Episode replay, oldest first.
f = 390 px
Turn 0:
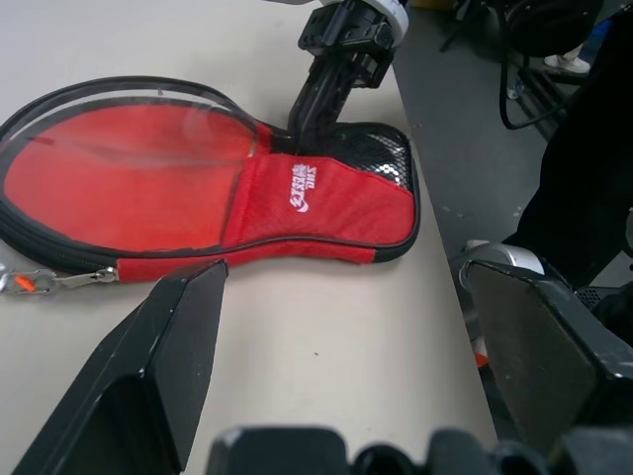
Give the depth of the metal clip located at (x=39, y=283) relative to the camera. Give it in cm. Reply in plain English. Maybe 20.6 centimeters.
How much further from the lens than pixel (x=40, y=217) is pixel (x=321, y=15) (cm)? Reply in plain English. Around 4.2 centimeters, I think.
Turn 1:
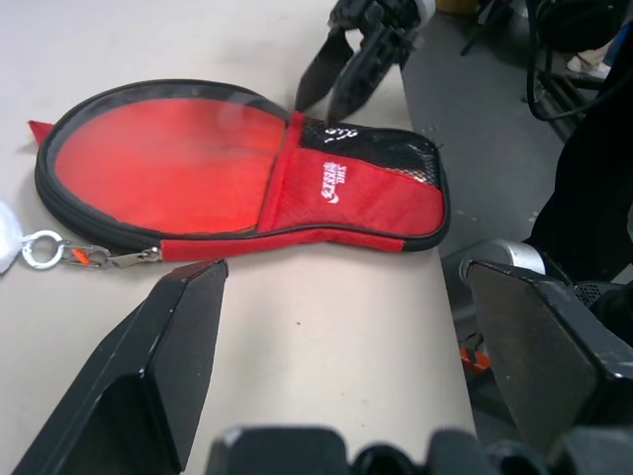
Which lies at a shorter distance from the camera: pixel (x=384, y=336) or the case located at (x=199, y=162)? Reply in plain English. Pixel (x=384, y=336) is closer.
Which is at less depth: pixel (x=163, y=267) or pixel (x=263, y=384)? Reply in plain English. Pixel (x=263, y=384), I think.
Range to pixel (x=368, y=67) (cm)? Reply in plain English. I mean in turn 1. 27.5 centimeters.
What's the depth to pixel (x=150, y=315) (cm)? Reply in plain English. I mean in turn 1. Looks like 6.8 centimeters.
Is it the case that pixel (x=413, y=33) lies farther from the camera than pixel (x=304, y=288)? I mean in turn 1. yes
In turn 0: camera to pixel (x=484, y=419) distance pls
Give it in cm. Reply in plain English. About 19.2 centimeters.
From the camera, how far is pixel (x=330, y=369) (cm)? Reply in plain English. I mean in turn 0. Estimated at 20.0 centimeters.
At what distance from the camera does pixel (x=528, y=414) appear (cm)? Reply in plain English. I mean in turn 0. Maybe 7.6 centimeters.
